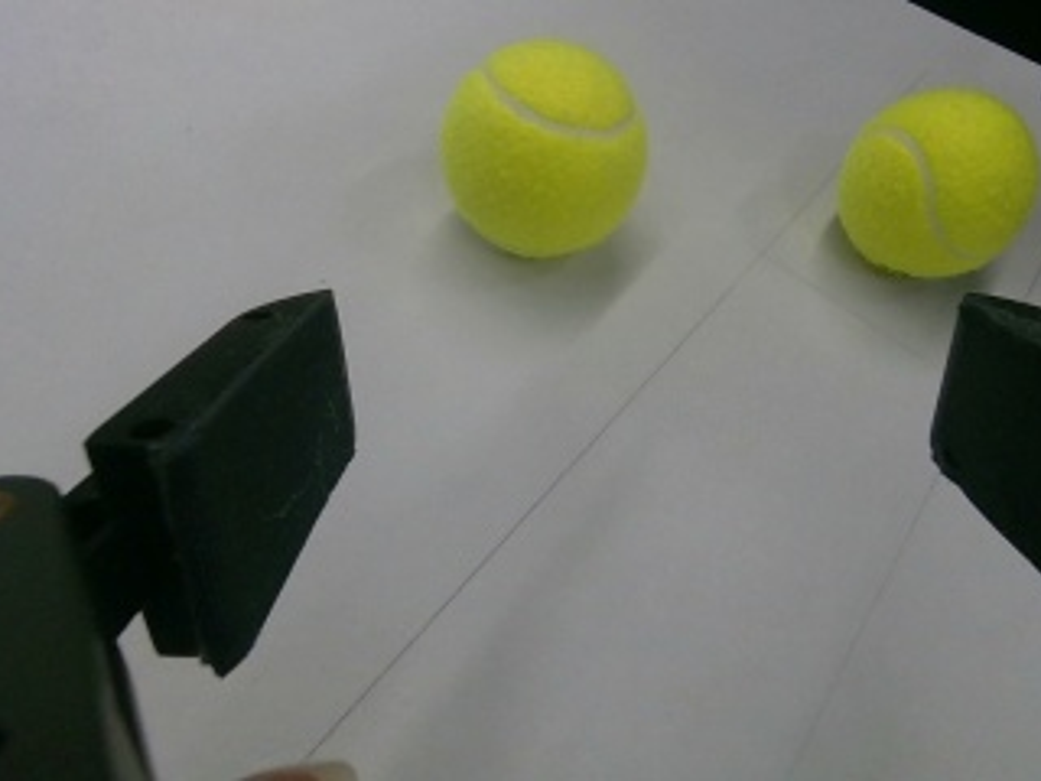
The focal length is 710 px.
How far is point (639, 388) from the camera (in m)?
0.226
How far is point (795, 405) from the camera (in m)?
0.234
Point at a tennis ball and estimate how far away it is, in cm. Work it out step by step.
Pixel: (544, 135)
Endpoints: (440, 148), (645, 148)
Span in pixels = 645 - 440 = 205 px
True span: about 6.2 cm
Distance = focal length * true span / span in pixels = 710 * 6.2 / 205 = 21.5 cm
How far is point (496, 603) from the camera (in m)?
0.182
